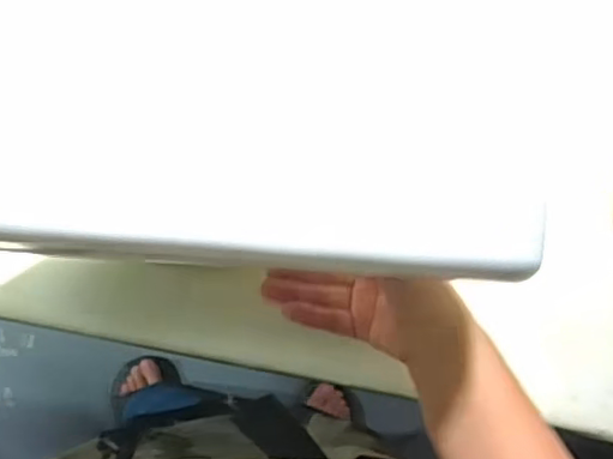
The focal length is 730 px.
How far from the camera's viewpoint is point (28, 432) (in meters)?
1.187

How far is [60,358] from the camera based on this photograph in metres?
1.198

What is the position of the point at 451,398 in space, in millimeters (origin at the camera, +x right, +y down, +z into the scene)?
(81, 96, 403)

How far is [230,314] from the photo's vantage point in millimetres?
521

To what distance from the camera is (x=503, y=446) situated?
0.385 metres

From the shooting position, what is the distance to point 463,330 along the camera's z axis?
40.6cm

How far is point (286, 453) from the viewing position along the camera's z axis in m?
0.416

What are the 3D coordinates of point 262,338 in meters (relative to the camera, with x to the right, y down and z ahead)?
(-0.032, 0.080, 0.520)

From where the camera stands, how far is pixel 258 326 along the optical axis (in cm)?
51.9

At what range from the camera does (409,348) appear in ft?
1.399

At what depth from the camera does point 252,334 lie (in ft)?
1.707
